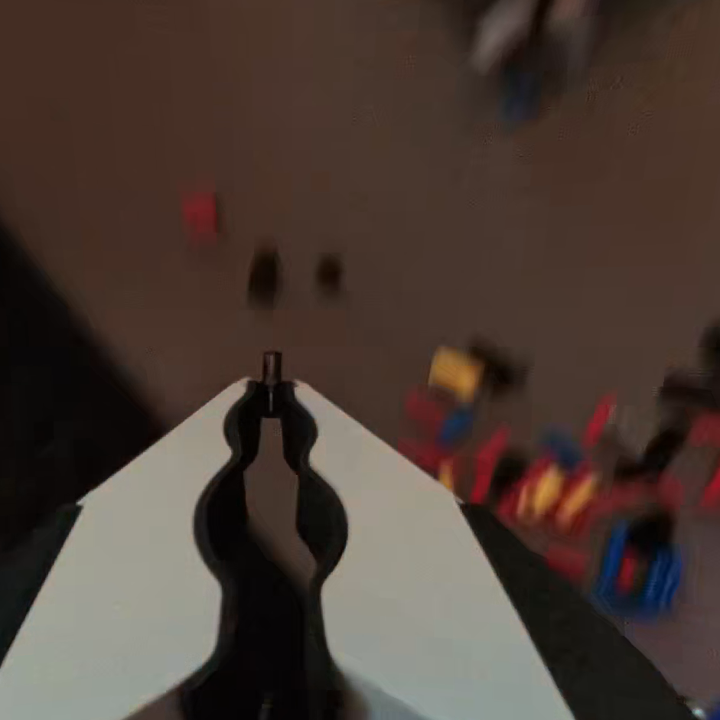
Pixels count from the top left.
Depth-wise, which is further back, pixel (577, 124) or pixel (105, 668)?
Pixel (577, 124)
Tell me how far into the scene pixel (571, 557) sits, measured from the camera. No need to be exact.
Approximately 23 cm
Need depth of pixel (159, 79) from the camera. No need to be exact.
Approximately 19 cm
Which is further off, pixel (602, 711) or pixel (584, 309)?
Pixel (584, 309)
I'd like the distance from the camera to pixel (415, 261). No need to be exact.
Approximately 20 cm
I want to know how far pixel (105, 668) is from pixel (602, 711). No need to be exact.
Approximately 5 cm
